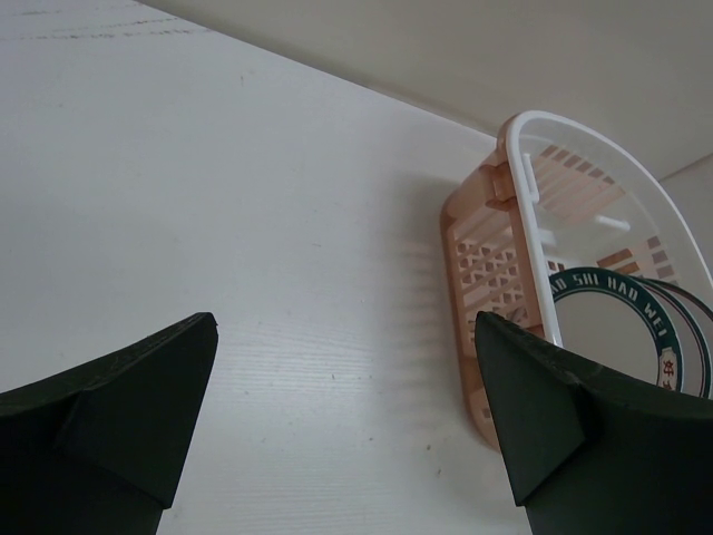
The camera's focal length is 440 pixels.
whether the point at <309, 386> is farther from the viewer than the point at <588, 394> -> yes
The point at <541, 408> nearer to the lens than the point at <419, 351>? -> yes
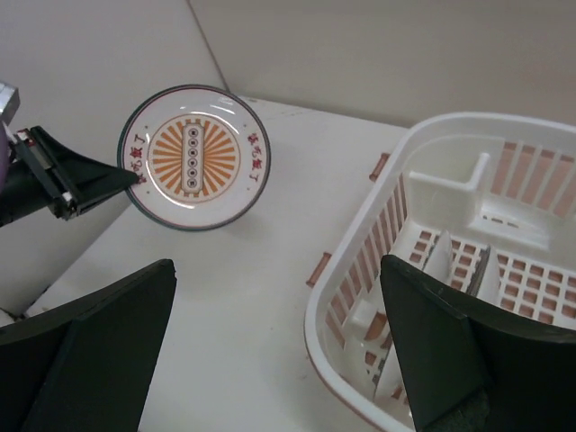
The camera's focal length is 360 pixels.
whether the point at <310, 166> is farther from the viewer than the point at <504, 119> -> yes
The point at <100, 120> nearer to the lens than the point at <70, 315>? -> no
